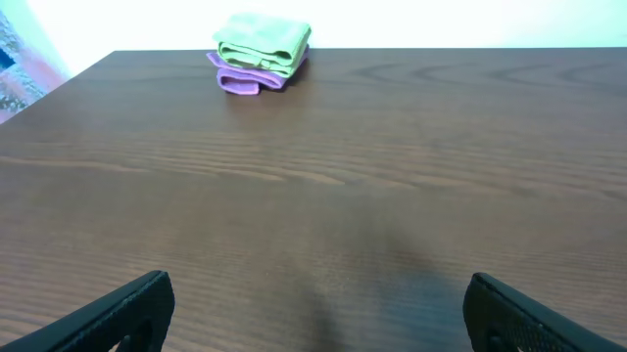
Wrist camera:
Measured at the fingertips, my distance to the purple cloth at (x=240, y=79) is 16.9 in.
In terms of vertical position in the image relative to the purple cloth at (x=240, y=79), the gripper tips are further down.
